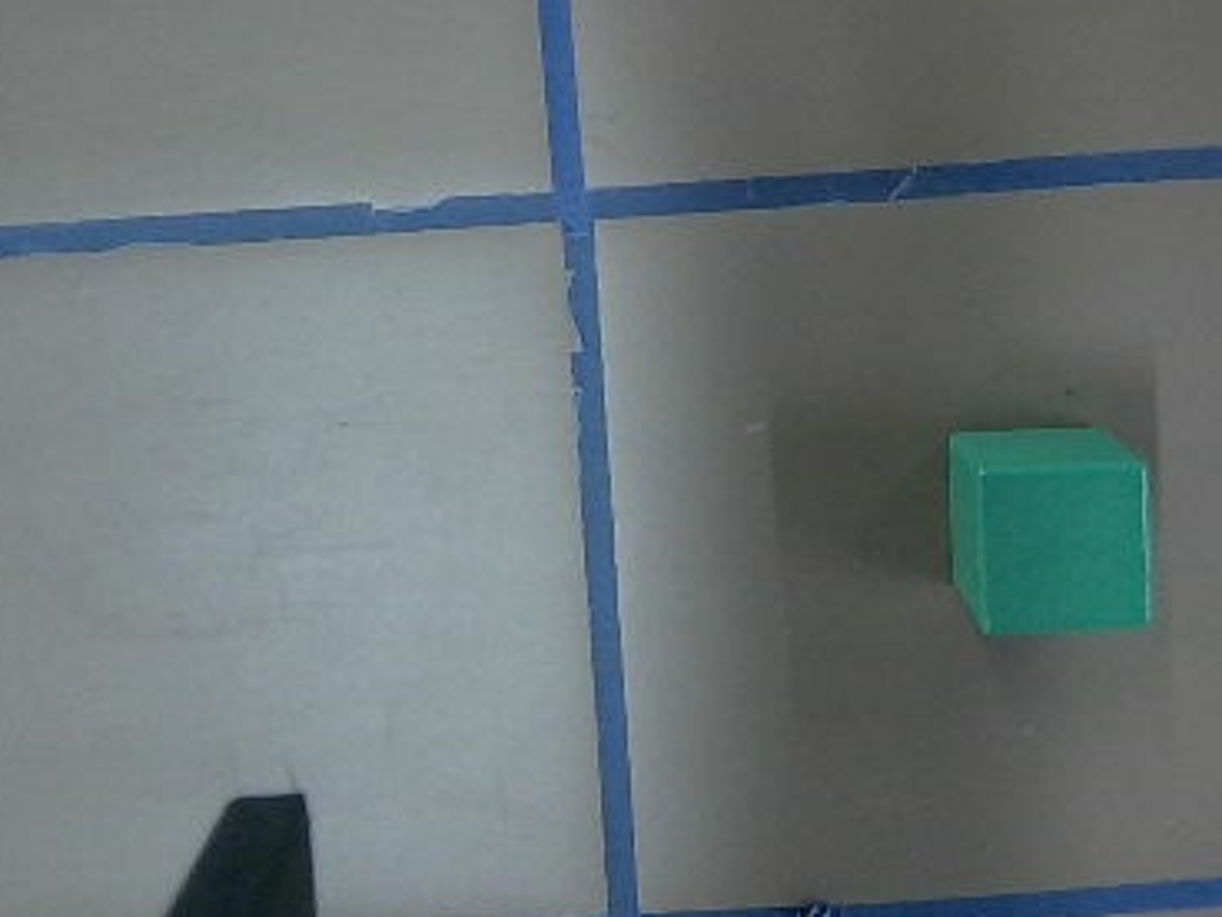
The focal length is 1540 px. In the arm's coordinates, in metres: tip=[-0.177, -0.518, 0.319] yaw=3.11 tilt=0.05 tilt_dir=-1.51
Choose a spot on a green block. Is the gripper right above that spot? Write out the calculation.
Green block: pixel (1050, 503)
Spot straight below the gripper: (703, 383)
Error right in the picture ~ 0.097 m
Error up in the picture ~ -0.029 m
Picture right, in the arm's axes = (cos(yaw), sin(yaw)) = (cos(3.11), sin(3.11)) = (-1.000, 0.032)
Picture up, in the arm's axes = (-sin(yaw), cos(yaw)) = (-0.032, -1.000)
Move = error right * picture right + error up * picture up = 0.097 * (-1.000, 0.032) + (-0.029) * (-0.032, -1.000) = (-0.096, 0.032) m
New position = tip + move = (-0.177, -0.518) + (-0.096, 0.032) = (-0.273, -0.486) m
Distance to move = sqrt((-0.096)**2 + 0.032**2) = 0.101 m
Lined up (within 0.02 m)? 0.101 >= 0.02, so no
